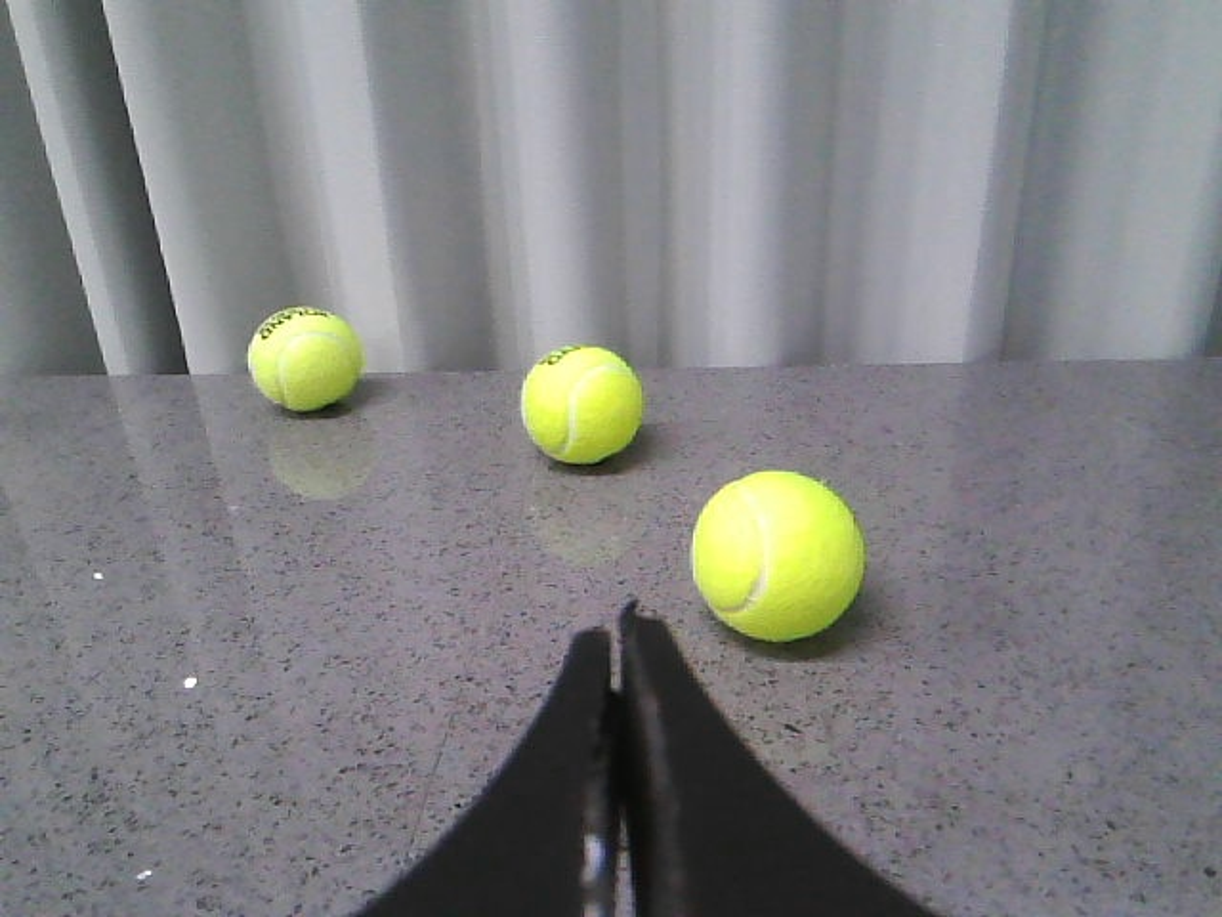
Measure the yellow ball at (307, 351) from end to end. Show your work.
Real size ≈ 6.7 cm
Edges: (282, 404), (328, 311)
Size in the image = √((328 - 282)² + (404 - 311)²) = 104 px
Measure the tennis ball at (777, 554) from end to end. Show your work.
Real size ≈ 6.5 cm
Edges: (716, 494), (838, 615)
Size in the image = √((838 - 716)² + (615 - 494)²) = 172 px
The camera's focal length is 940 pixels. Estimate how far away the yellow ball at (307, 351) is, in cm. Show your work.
Distance from the camera = focal length × real size / size in the image = 940 × 6.7 / 104 = 60.6 cm
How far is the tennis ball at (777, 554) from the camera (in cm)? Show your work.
Distance from the camera = focal length × real size / size in the image = 940 × 6.5 / 172 = 35.5 cm
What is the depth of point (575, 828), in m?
0.072
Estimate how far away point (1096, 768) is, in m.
0.313
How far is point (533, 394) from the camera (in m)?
0.515
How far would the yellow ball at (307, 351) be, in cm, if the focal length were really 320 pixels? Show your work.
Distance from the camera = focal length × real size / size in the image = 320 × 6.7 / 104 = 20.6 cm
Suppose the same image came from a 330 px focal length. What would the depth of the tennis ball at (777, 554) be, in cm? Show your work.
Distance from the camera = focal length × real size / size in the image = 330 × 6.5 / 172 = 12.5 cm
